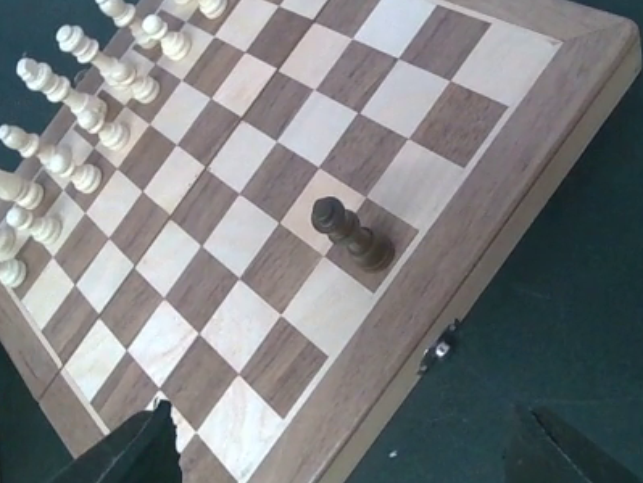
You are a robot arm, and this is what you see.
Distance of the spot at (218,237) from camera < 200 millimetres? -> No.
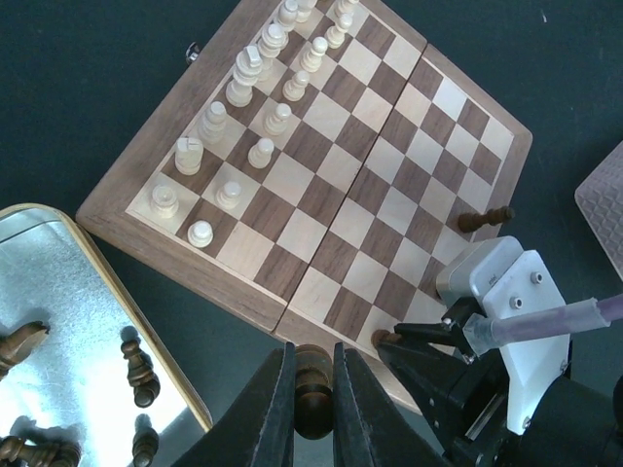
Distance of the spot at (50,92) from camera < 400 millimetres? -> Yes.
